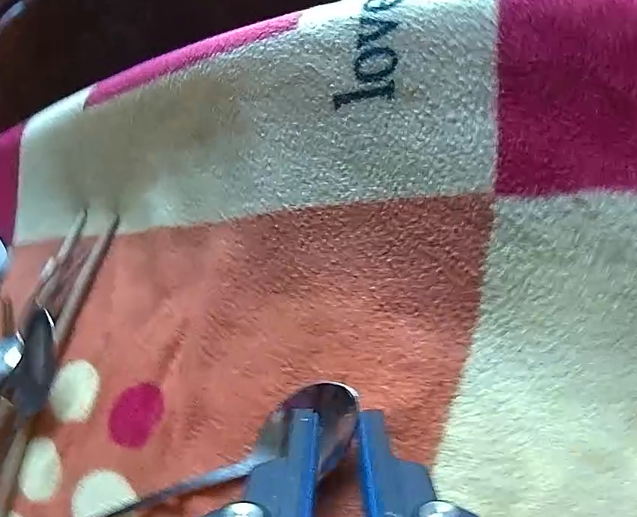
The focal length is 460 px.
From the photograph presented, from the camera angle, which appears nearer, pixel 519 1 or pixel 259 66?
pixel 519 1

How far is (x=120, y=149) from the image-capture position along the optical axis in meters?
0.244

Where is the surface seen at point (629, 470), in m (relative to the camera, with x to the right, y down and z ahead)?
(0.082, 0.053, 0.091)

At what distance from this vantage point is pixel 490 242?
137 mm

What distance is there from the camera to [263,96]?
19.1cm

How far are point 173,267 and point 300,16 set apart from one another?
12.8 centimetres

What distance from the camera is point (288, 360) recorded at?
15.2 cm

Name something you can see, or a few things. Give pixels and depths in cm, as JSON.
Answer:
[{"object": "small long-handled spoon", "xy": [205, 481], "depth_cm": 13.7}]

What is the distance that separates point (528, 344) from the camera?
12.2 centimetres

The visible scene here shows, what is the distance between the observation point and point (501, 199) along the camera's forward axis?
138 mm

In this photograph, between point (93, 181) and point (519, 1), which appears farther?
point (93, 181)

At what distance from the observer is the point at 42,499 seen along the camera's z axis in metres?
0.160

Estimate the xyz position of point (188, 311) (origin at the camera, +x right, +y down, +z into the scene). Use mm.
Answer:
(-54, 21, 183)

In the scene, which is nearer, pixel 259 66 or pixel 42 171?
pixel 259 66

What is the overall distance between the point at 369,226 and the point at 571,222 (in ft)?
0.225

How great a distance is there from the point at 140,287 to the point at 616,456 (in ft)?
0.662

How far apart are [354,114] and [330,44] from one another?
1.40 inches

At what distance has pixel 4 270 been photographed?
29.7 cm
